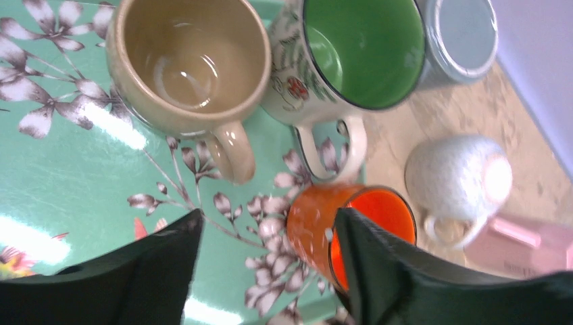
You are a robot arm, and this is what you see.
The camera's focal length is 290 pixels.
Compared with the jaws, is the green floral tray @ x=102, y=179 on the left or the right?
Answer: left
How far forward must the end effector still travel before its fingertips draw level with the beige mug @ x=188, y=47? [m] A rough figure will do. Digits only.
Answer: 0.13
How far is the handle @ x=230, y=148 from my fingertips? [m] A rough figure will do. Digits only.
Answer: 0.06
